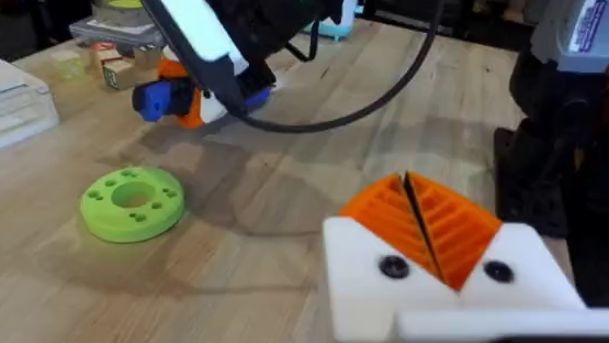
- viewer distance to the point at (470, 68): 759 mm
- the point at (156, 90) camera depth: 421 mm
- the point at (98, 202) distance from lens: 360 mm
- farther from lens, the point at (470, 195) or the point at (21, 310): the point at (470, 195)
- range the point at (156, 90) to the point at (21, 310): 231 mm
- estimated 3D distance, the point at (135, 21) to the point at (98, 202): 411 mm
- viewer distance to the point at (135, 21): 653 mm
